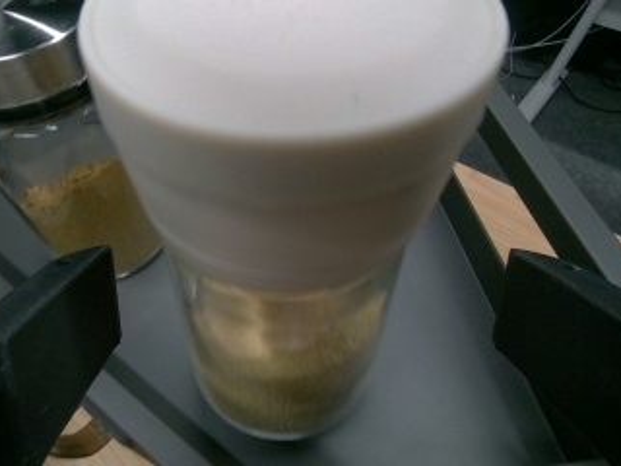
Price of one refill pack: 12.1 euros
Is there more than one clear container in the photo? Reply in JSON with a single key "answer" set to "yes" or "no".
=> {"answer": "yes"}
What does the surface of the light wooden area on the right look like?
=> It has a fine, light brown wood grain.
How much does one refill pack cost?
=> One refill pack costs 12.1 euros.
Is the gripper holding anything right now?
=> No, its two black fingers are open on either side of the jar with the white top, and it doesn't appear to be gripping anything.
How far does point (x=618, y=156) lie from the point of view of this shot, in meters?
=> Its depth is about 1.66 metres.
I want to know how far the metal lid at (x=2, y=61) is from the camera. In meters, please.
=> About 0.13 metres.
